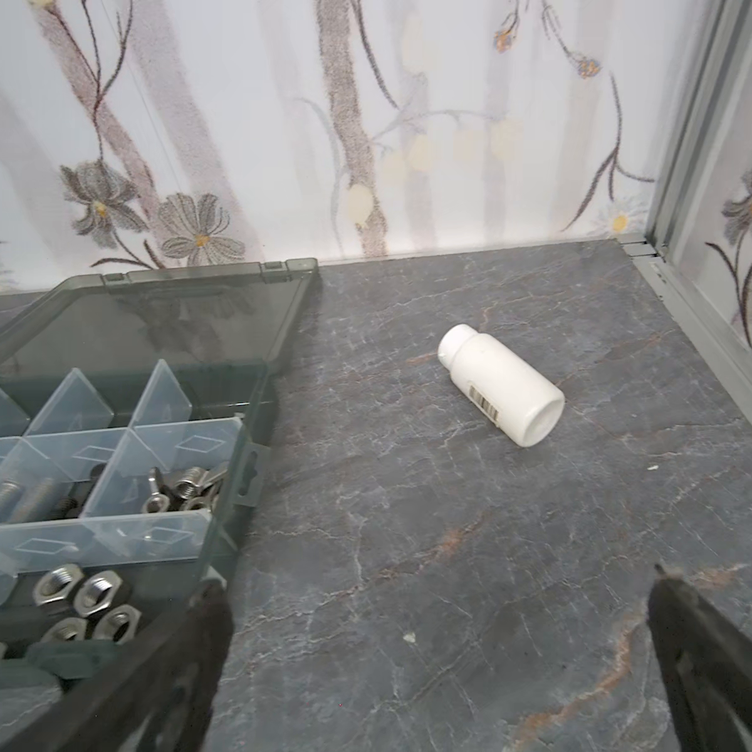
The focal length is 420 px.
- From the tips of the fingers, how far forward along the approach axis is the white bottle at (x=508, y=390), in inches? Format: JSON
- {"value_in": 8.5}
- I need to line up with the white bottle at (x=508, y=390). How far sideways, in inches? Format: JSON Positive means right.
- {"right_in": 2.2}
